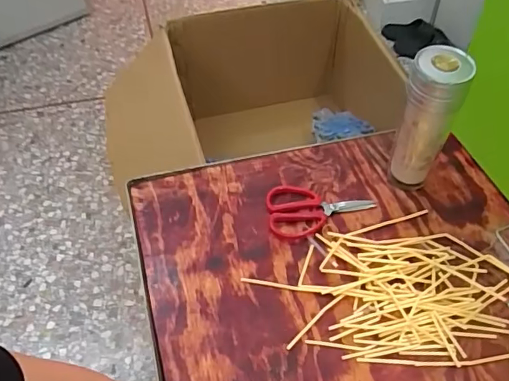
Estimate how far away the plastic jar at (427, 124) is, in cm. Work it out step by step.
Edges: (454, 46), (396, 181)
Actual size ≈ 18.6 cm
Size in the image = √((454 - 396)² + (181 - 46)²) = 147 px
Focal length ≈ 480 px
Depth = focal length · actual size / size in the image = 480 · 18.6 / 147 = 60.7 cm
